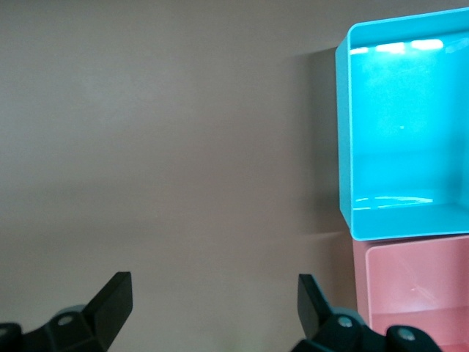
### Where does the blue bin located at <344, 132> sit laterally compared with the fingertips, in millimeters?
Right 186 mm.

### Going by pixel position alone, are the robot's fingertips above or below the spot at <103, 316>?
Above.

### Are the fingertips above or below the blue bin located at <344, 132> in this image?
Below.

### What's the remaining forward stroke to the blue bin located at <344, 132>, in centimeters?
Roughly 30 cm.

